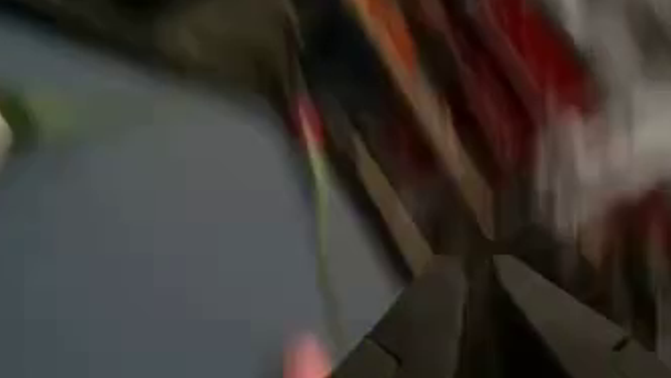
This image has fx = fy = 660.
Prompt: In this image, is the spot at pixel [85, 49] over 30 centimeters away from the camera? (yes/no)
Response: yes

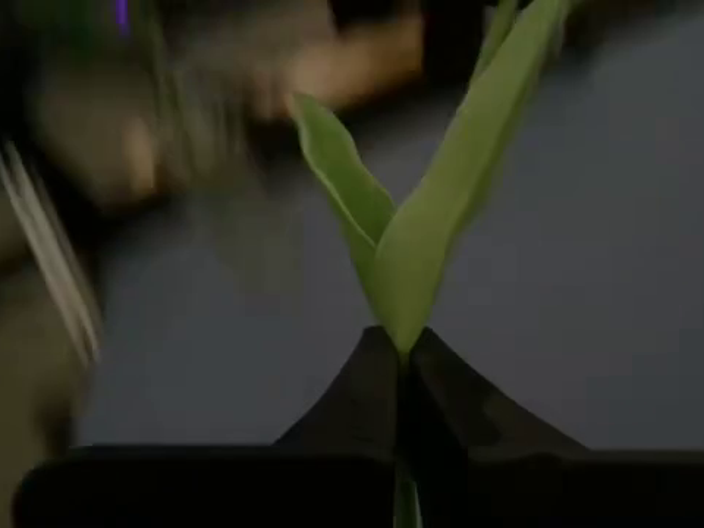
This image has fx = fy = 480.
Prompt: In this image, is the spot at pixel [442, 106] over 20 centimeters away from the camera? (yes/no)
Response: yes

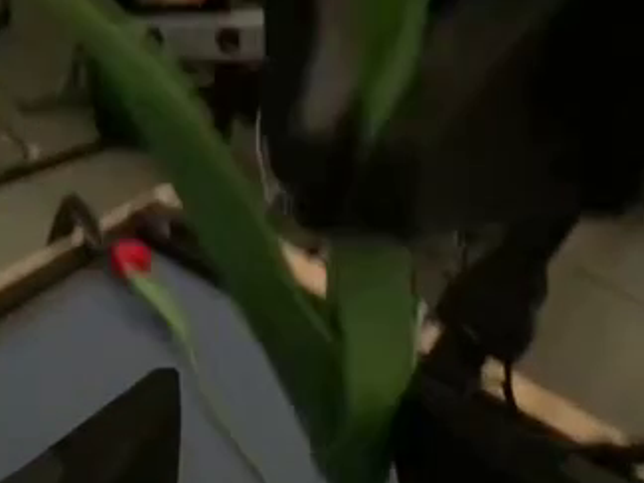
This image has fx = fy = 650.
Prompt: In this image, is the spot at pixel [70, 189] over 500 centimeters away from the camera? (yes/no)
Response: no

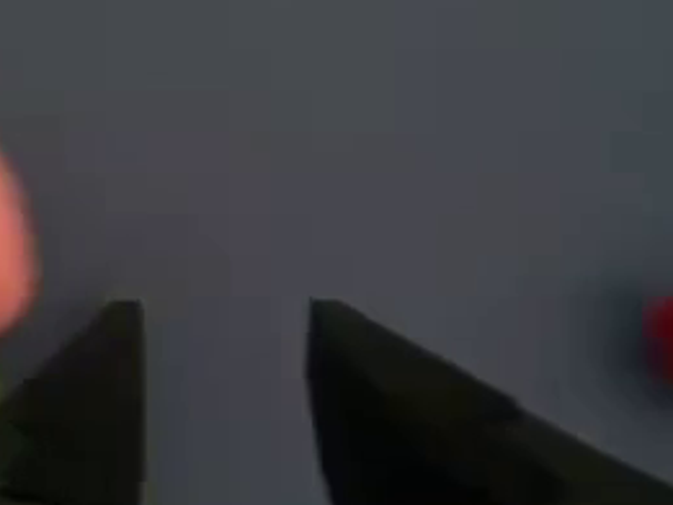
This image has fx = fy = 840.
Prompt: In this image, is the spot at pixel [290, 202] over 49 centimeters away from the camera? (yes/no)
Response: no

